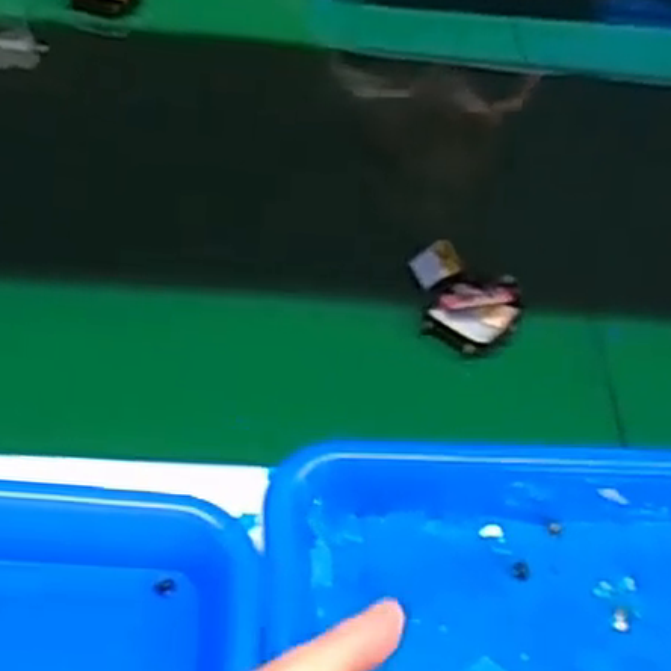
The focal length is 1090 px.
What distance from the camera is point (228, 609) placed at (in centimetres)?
36.4

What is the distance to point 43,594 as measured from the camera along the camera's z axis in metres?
0.380

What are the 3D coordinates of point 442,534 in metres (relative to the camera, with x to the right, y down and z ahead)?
(0.041, 0.078, 0.416)

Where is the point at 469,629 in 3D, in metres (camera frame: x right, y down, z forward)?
(0.048, 0.107, 0.385)

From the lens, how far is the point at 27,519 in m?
0.402

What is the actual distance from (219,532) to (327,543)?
0.150 feet

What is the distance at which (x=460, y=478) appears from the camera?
0.441 m

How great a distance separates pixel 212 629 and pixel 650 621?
16.4 cm

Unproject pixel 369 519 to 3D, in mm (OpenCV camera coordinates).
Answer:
(13, 72, 414)

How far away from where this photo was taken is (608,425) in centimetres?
76.7

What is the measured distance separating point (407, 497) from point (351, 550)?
35 millimetres

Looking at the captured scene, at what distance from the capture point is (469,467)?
446mm

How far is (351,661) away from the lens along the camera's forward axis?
251mm

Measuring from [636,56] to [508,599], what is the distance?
0.433 meters

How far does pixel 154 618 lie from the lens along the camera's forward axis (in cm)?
37.5

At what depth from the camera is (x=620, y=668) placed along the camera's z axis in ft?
1.269
